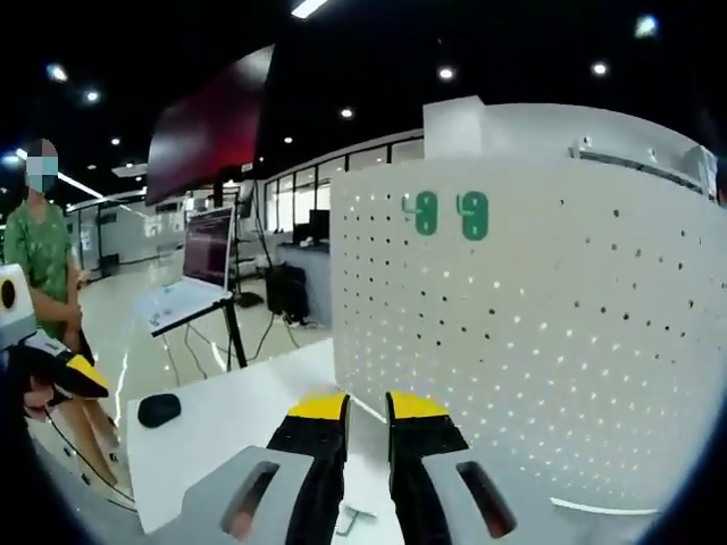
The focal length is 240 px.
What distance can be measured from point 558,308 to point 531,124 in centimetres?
279.8

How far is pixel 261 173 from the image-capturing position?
19.091 feet

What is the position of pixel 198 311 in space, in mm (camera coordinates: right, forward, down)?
(-415, 480, 76)

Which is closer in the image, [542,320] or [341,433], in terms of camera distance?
[341,433]

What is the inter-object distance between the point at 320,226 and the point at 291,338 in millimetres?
1404

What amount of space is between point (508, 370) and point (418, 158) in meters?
3.694

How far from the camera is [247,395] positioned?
371 mm

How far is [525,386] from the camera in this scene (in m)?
0.176

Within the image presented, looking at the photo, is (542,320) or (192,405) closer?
(542,320)

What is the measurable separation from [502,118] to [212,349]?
3836mm

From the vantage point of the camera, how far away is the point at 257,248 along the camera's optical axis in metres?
4.332

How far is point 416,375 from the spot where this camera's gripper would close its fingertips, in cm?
16.7

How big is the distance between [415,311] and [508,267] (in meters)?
0.116

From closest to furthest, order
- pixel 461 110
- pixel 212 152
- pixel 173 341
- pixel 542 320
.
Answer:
pixel 542 320 → pixel 212 152 → pixel 173 341 → pixel 461 110

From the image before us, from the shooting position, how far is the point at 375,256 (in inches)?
11.49

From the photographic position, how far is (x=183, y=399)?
1.038 feet

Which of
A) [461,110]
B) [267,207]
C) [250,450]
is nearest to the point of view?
[250,450]

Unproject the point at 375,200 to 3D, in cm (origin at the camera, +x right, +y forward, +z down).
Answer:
(0.9, 27.5, -9.6)

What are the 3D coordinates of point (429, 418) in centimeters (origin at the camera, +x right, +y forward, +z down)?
(2.5, 8.1, 5.4)

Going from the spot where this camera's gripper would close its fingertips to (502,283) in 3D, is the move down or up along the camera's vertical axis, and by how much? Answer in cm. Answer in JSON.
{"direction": "up", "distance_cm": 5.3}

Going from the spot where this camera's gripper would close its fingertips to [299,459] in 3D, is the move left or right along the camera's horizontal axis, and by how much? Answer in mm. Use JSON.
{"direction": "left", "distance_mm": 30}

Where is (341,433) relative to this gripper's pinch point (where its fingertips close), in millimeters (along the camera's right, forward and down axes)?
(-20, -60, -5)

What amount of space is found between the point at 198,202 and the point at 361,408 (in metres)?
6.152

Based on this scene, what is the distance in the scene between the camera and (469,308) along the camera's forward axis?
213 millimetres

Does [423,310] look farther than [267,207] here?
No

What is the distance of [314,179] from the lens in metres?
4.785

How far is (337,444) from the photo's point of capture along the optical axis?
62mm
